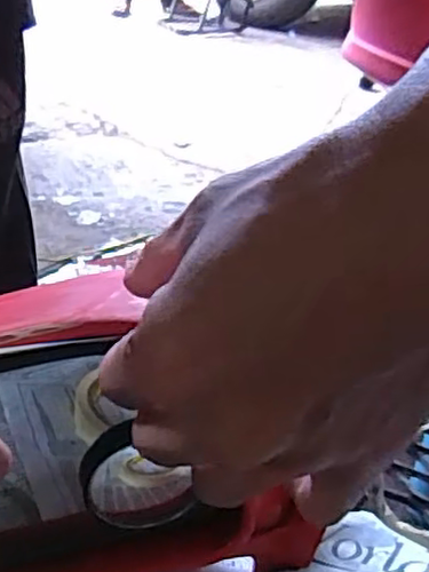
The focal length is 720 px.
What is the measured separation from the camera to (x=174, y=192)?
7.886 ft

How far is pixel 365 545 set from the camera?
360mm

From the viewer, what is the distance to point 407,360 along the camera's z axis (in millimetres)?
166

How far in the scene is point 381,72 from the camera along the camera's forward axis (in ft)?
5.10

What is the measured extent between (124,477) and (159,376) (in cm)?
15.0

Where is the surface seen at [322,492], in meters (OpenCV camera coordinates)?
(0.029, 0.056, 0.193)

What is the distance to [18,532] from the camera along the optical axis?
30.9cm

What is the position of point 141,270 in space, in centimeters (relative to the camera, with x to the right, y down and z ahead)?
(-2.3, -0.4, 22.1)

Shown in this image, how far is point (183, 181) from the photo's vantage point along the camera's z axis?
241.6 centimetres

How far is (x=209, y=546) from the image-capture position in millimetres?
282

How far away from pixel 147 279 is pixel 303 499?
79mm

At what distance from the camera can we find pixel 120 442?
26.1cm

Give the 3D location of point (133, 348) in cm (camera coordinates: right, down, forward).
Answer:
(-1.9, 1.5, 16.8)

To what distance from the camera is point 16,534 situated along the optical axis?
1.010ft
